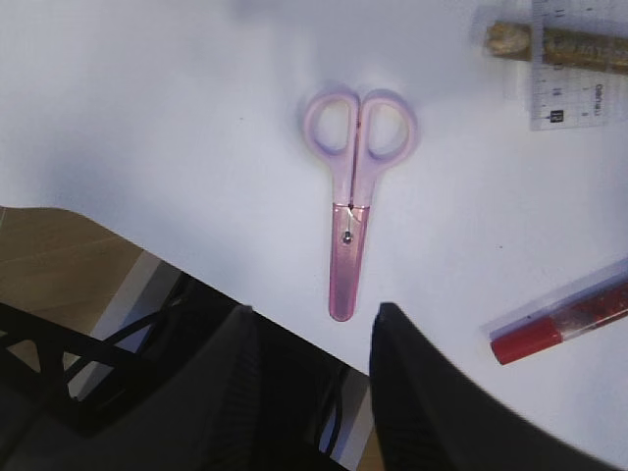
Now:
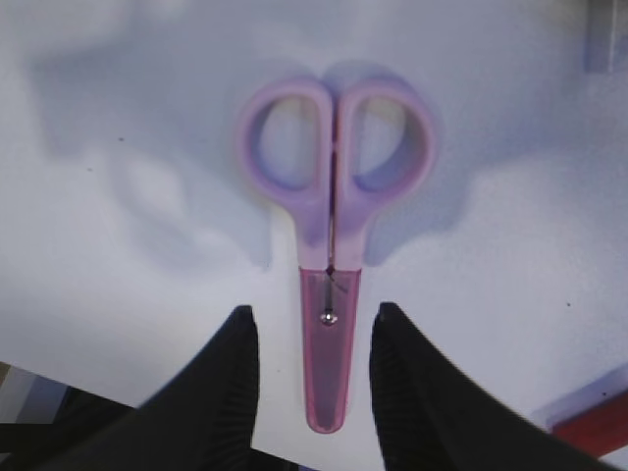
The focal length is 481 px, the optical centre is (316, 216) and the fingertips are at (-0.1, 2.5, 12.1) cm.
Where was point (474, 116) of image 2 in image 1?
[438, 119]
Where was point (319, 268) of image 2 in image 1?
[344, 204]
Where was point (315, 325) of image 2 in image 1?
[339, 242]
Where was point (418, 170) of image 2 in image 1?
[405, 148]
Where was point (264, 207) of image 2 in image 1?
[314, 163]
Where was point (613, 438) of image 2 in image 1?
[540, 345]
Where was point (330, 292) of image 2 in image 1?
[349, 221]
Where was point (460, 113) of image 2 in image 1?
[430, 117]
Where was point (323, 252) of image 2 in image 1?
[347, 194]
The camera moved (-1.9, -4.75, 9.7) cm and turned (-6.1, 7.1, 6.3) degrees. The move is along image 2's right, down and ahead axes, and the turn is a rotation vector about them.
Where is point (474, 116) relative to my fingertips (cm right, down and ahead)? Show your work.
In image 1: (438, 119)
Lens distortion: small
Without the rotation = (438, 119) rotated by (6.1, -7.1, -6.3) degrees = (365, 57)
Parallax in x = 365 − 474 = -109 px
Pixels from centre = 365 − 316 = 49 px
Depth = (focal length × move right − pixels from centre × move ahead) / parallax = (481 × (-1.9) − 49 × 9.7) / (-109) = (-913.9 − 475.3) / (-109) = -1389.2 / (-109) = 12.7 cm
Right of the camera = (x − centre x) × depth / focal length = (474 − 316) × 12.7 / 481 = 4.2 cm
Down from the camera = (y − centre y) × depth / focal length = (116 − 216) × 12.7 / 481 = -2.6 cm
From the fingertips = (right, down, depth) − fingertips = (4.2, -2.6, 12.7) − (-0.1, 2.5, 12.1) = (4.3, -5.1, 0.6) cm
Is that point where the fingertips would close? no
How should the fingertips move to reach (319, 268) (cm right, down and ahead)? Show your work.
In image 1: (344, 204)
Lens distortion: small
Without the rotation = (344, 204) rotated by (6.1, -7.1, -6.3) degrees = (280, 153)
Parallax in y = 153 − 268 = -115 px
Pixels from centre = 153 − 216 = -63 px
Depth = (focal length × move down − pixels from centre × move ahead) / parallax = (481 × (-4.75) − (-63) × 9.7) / (-115) = (-2284.75 − (-611.1)) / (-115) = -1673.65 / (-115) = 14.6 cm
Right of the camera = (x − centre x) × depth / focal length = (319 − 316) × 14.6 / 481 = 0.1 cm
Down from the camera = (y − centre y) × depth / focal length = (268 − 216) × 14.6 / 481 = 1.6 cm
From the fingertips = (right, down, depth) − fingertips = (0.1, 1.6, 14.6) − (-0.1, 2.5, 12.1) = (0.2, -0.9, 2.5) cm
Is that point where the fingertips would close? no
